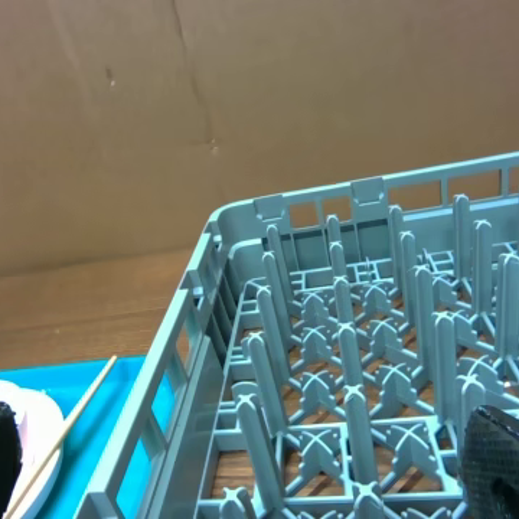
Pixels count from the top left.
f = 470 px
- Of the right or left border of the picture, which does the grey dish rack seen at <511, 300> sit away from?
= left
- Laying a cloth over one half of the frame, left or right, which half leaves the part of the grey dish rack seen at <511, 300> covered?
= right
